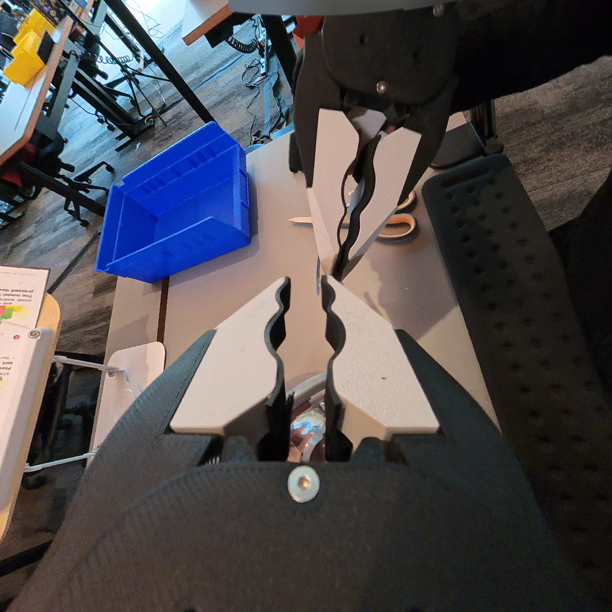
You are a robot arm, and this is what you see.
Is the spot at <197, 35> nearer the camera than the spot at <405, 328>, or is it the reverse?
The spot at <405, 328>
For this image, determine the depth of the spot at <369, 427>.
About 64 millimeters
How far does the spot at <550, 218> sit from the spot at <369, 427>?
About 1301 millimeters
What's the distance to the spot at <361, 376> from the camera position?
About 76 millimeters
Is the spot at <284, 517> or the spot at <72, 389> the nearer one?
The spot at <284, 517>
Please report the distance between the lens and the spot at <550, 218>.
About 949 millimeters
